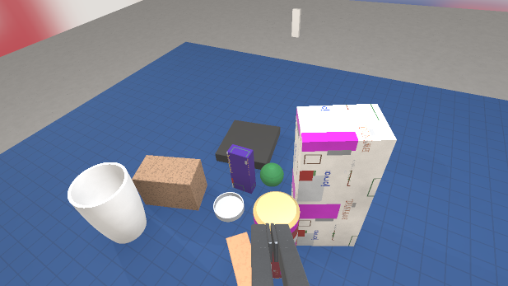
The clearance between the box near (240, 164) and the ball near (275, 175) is 0.9cm.
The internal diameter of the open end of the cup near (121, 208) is 7.2cm.
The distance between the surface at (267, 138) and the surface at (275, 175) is 11.4cm.
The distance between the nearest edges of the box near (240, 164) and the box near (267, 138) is 3.5cm.
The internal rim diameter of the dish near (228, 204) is 4.9cm.
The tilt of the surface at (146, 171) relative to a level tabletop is 0 deg.
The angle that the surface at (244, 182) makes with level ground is 90 deg.
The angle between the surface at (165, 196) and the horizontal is 90 deg.
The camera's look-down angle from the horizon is 43 deg.
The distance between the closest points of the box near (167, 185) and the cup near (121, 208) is 0.7cm.
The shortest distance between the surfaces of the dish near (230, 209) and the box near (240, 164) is 1.6cm.
